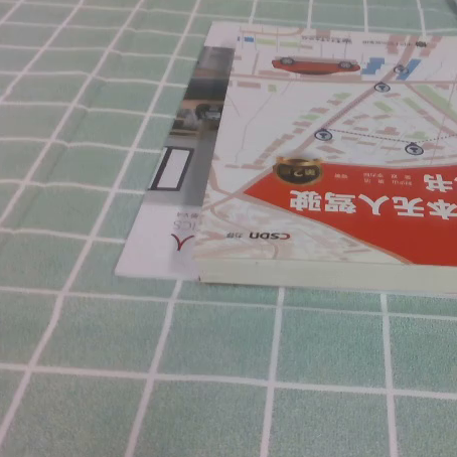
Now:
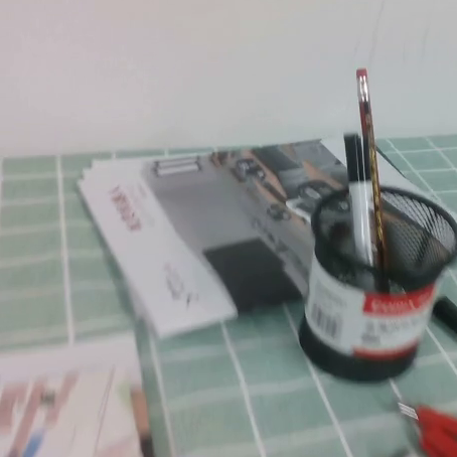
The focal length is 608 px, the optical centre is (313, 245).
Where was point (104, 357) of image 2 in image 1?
[454, 38]
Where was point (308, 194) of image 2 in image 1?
out of view
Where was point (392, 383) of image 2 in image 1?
out of view
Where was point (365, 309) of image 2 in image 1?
out of view
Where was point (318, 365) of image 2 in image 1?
out of view
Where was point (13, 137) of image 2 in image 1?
out of view
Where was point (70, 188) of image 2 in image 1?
out of view
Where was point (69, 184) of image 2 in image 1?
out of view
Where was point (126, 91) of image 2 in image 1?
out of view
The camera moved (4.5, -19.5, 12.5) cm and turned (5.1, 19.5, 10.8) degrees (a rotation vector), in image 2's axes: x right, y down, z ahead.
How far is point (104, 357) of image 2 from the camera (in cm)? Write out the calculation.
Same point in image 1: (454, 38)
Lens distortion: small
Corrected for the turn = (454, 38) rotated by (-5.1, -19.5, -10.8) degrees = (210, 96)
Parallax in y = 96 - 357 = -261 px
Pixels from centre = 96 - 245 = -149 px
Depth = (focal length · move down - pixels from centre · move ahead) / parallax = (608 · (-19.5) - (-149) · 12.5) / (-261) = (-11856 - (-1862.5)) / (-261) = -9993.5 / (-261) = 38.3 cm
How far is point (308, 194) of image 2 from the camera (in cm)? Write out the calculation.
Same point in image 1: out of view, so can't triangulate
Depth by eye ≈ 59.3 cm
